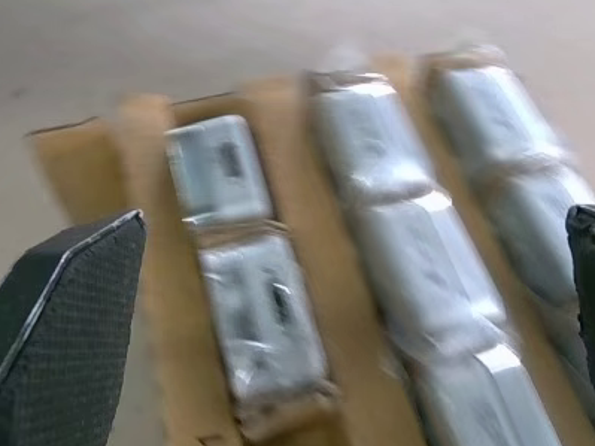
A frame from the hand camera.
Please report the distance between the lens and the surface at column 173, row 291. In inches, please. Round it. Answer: 7
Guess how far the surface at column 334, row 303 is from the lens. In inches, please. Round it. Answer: 7
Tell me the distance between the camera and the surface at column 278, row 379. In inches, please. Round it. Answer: 6
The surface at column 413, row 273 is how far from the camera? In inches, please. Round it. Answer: 6
